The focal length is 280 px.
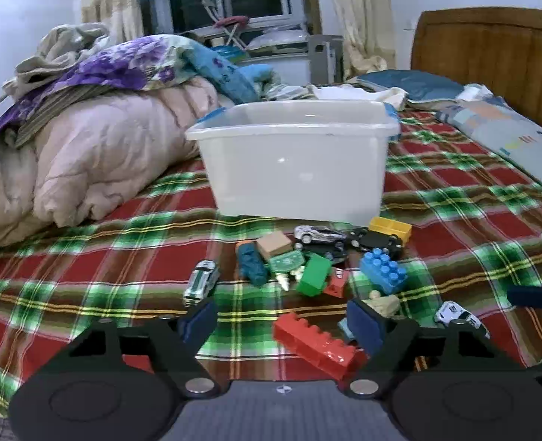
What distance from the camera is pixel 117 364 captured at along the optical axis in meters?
0.060

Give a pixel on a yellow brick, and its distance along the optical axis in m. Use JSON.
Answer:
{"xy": [391, 229], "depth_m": 0.305}

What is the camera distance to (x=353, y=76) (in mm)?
1781

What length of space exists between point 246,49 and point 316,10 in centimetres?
66.1

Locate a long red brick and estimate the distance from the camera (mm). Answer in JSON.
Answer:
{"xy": [315, 342], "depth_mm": 205}

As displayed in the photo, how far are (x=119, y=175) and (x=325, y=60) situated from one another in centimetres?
198.6

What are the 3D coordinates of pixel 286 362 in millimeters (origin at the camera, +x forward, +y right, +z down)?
(216, 13, 122)

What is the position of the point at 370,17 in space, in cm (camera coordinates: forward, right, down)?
(162.1, 74.2, -158.3)

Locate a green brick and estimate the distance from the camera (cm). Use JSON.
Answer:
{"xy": [313, 275], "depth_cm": 25.0}

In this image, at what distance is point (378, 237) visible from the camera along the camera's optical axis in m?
0.308

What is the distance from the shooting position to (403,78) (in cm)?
105.7

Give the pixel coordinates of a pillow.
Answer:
[520, 139]

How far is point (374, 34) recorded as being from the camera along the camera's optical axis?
1.706 metres

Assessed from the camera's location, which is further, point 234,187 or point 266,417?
point 234,187

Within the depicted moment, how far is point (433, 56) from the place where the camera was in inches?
46.01

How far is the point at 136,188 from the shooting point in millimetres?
538

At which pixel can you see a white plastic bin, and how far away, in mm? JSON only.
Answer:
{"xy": [300, 169], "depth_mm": 326}

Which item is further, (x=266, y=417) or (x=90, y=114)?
(x=90, y=114)

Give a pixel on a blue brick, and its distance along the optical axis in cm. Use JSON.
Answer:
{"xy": [384, 272], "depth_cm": 25.1}

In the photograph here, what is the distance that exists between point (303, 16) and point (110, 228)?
2.705m

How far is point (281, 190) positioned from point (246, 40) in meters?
2.562

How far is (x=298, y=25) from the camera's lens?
203.6 cm
